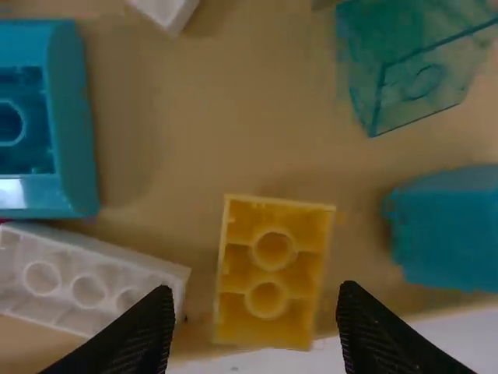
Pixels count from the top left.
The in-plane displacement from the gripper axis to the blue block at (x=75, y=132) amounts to 5.8 cm to the left and 4.7 cm up.
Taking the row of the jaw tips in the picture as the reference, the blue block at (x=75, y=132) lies above it.
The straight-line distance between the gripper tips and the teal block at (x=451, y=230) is 6.2 cm.
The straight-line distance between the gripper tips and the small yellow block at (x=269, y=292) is 0.8 cm.
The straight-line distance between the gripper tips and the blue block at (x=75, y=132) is 7.8 cm.
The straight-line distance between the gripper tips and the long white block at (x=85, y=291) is 6.4 cm.
